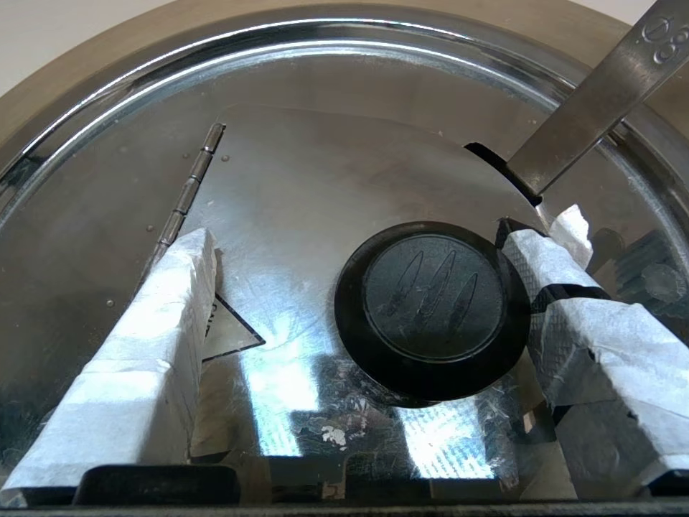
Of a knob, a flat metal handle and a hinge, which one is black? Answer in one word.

Knob

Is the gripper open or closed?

It is open

depth from camera for the stainless lid near <319, 187>
Measure in m.

0.117

Tell me which of the surface at <517, 317> and the surface at <357, 82> is more distant from the lens.

surface at <357, 82>

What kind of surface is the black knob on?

It is on a shiny, round metal lid with a hinge.

